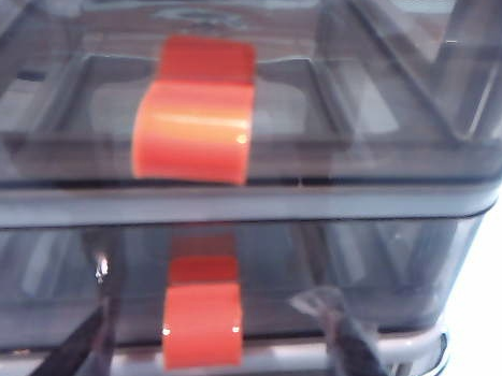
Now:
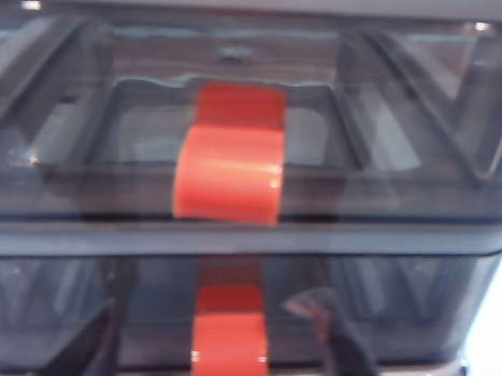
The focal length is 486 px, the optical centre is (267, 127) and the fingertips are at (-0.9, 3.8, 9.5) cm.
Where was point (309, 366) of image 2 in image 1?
[287, 337]
